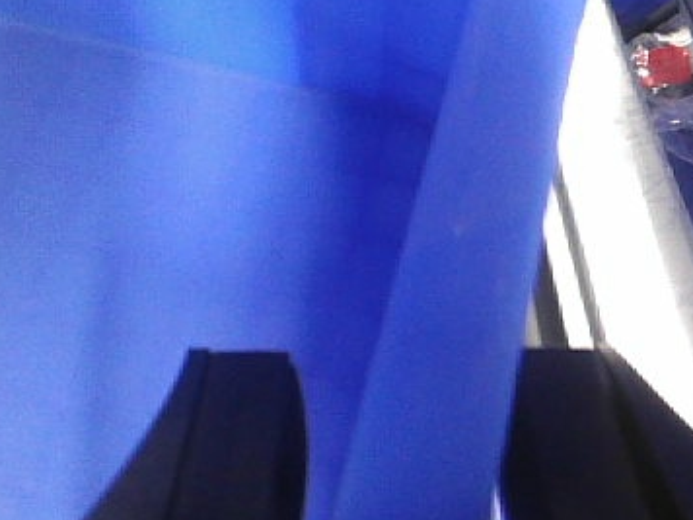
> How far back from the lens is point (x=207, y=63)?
31.6 centimeters
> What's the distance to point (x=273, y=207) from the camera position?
30.1 centimeters
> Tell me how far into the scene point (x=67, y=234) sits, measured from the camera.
29.8 centimeters
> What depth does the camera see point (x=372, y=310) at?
28.8 centimeters
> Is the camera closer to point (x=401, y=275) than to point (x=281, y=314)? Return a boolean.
true
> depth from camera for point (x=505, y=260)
10.9 centimeters
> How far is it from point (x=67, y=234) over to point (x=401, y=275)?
20.9 centimeters
